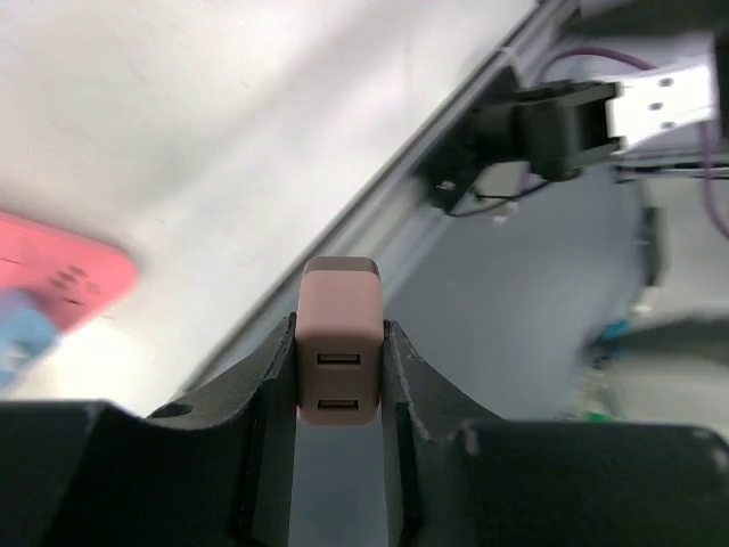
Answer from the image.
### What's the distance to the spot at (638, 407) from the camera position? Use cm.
About 79.2cm from the camera.

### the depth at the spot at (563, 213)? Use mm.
Somewhere near 648mm.

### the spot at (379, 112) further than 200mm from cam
yes

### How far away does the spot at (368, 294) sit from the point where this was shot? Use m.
About 0.140m from the camera.

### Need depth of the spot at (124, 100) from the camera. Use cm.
About 30.1cm from the camera.

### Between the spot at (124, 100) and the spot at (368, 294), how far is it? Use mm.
That's roughly 262mm.

